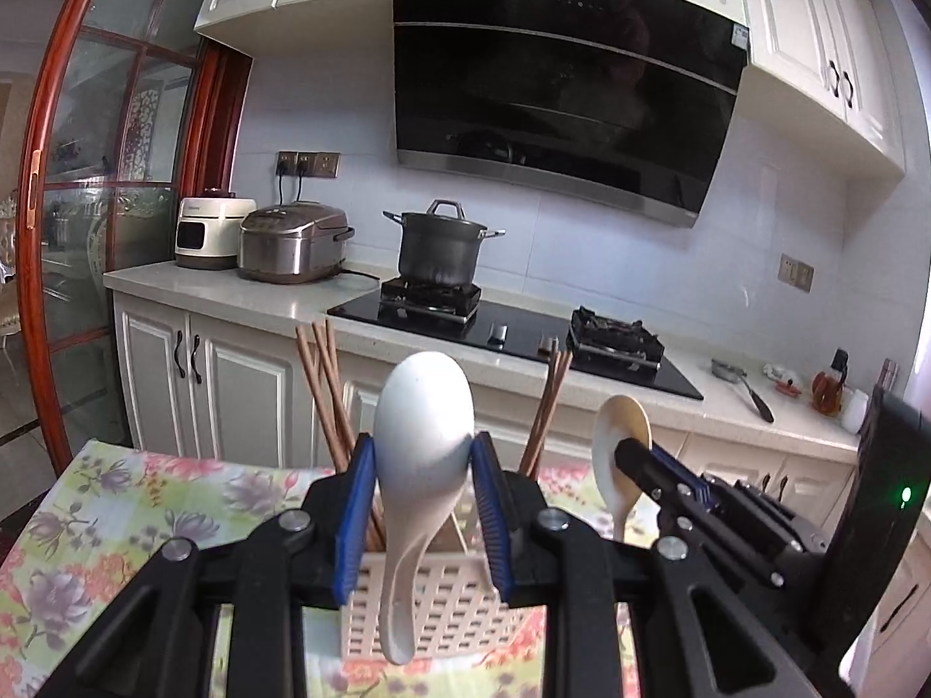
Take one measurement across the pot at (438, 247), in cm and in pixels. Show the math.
Physical size ≈ 25.7 cm
Edge pixels: (400, 253), (504, 230)
Apparent size = sqrt((504 - 400)^2 + (253 - 230)^2) = 107 px
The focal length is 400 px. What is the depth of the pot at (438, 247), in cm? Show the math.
Depth = focal length * physical size / apparent size = 400 * 25.7 / 107 = 96.1 cm
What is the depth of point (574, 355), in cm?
79.1
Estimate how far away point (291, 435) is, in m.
0.87
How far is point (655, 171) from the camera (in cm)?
87.3
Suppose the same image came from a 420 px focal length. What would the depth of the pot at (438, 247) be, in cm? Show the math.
Depth = focal length * physical size / apparent size = 420 * 25.7 / 107 = 100.9 cm
